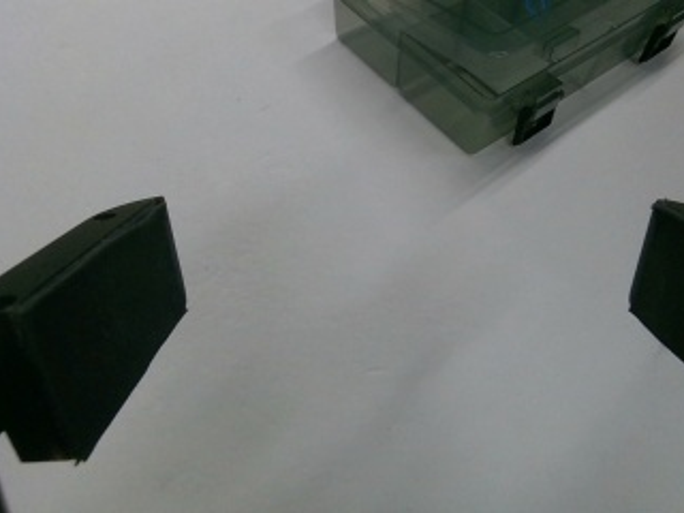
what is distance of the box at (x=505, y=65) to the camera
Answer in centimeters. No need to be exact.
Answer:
It's 22 cm away.
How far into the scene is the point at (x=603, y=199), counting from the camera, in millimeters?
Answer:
The depth is 225 mm.
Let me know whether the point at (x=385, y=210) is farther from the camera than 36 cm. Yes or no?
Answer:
No
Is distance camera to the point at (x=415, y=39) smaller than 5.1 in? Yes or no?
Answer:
No
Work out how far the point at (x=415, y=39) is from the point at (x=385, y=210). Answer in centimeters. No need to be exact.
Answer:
That's roughly 10 cm.
